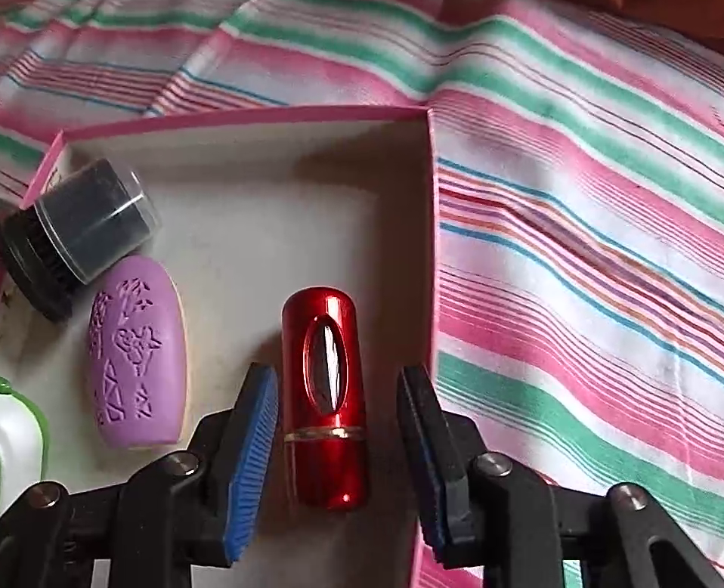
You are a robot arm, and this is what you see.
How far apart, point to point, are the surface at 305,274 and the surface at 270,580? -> Around 11.4 cm, point to point.
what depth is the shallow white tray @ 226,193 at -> About 19.6 cm.
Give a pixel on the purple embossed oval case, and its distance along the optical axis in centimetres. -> 139,360, 14.1 cm
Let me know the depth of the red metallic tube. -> Estimated at 13.5 cm.
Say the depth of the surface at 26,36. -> That's 30.6 cm.
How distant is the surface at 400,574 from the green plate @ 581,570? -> I can't tell, because I don't see any green plate.
